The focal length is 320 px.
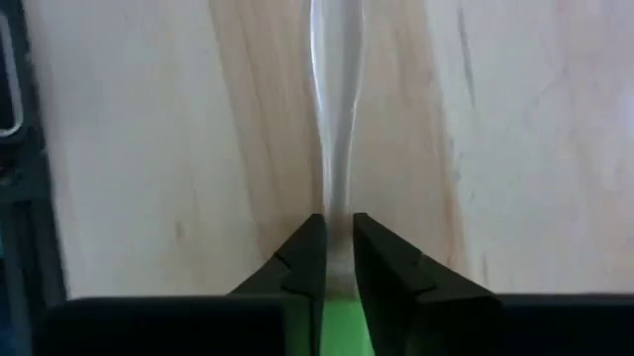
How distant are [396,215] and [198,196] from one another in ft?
0.203

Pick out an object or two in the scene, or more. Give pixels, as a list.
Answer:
- clear glossy plastic utensil (335, 118)

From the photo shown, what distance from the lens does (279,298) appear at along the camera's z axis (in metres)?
0.036

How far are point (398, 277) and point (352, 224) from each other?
3.7 cm

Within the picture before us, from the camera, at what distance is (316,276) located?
0.070 metres

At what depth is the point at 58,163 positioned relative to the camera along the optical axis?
10.0 centimetres

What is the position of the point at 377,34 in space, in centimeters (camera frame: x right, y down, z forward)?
(1.9, -4.4, 9.9)

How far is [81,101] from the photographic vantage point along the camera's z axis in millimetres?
97

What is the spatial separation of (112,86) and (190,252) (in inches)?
2.21

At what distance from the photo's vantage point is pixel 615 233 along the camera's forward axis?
0.338 feet

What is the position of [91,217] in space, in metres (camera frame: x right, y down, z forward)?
(-0.070, 0.012, 0.101)

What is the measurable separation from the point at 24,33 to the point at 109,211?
0.059m

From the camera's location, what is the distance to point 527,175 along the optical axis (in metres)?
0.102

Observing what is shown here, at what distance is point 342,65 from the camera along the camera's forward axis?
0.100 m

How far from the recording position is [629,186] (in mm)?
102
